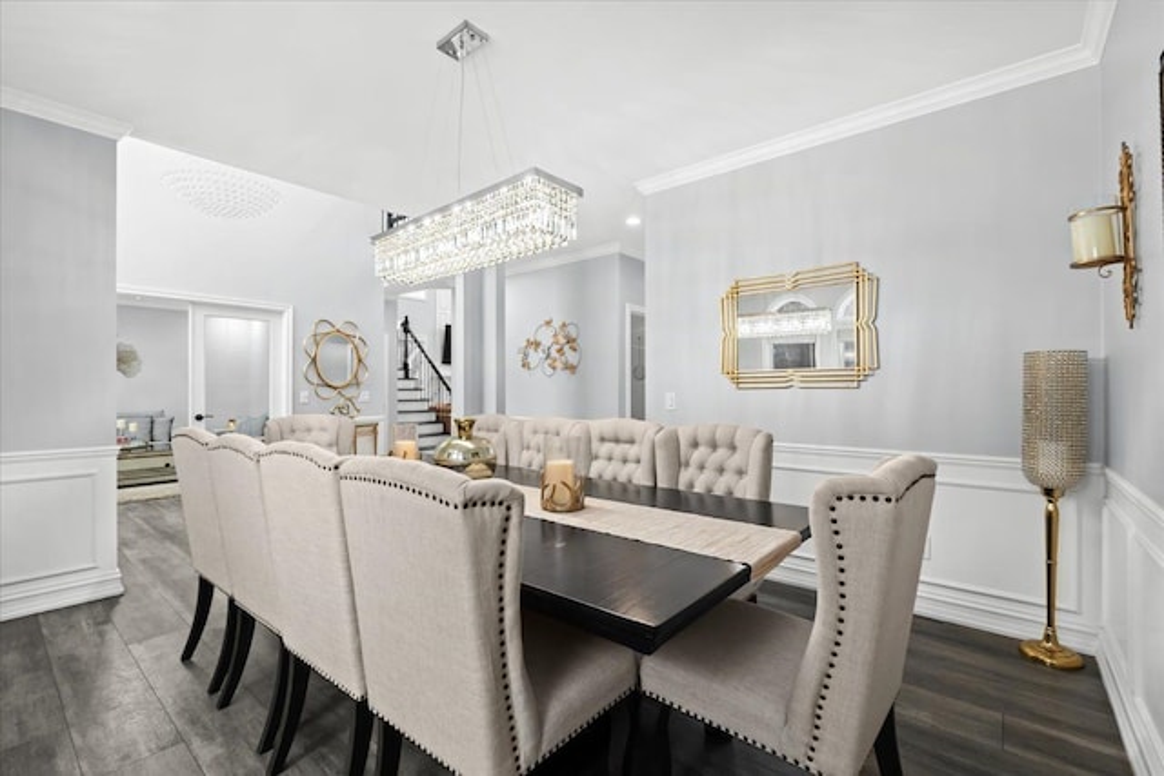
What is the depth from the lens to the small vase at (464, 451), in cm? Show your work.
Opposite edges: (433, 455), (495, 455)
Real size across the view ~ 28.8 cm
Apparent size = 495 - 433 = 62 px
Focal length ~ 530 px
Depth = focal length * real size / apparent size = 530 * 28.8 / 62 = 246.2 cm
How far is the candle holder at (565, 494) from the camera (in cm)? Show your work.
Opposite edges: (540, 494), (585, 494)
Real size across the view ~ 16.2 cm
Apparent size = 585 - 540 = 45 px
Depth = focal length * real size / apparent size = 530 * 16.2 / 45 = 190.8 cm
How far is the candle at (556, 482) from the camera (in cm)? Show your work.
Opposite edges: (560, 458), (557, 512)
Real size across the view ~ 19.7 cm
Apparent size = sqrt((560 - 557)**2 + (512 - 458)**2) = 54 px
Depth = focal length * real size / apparent size = 530 * 19.7 / 54 = 193.4 cm
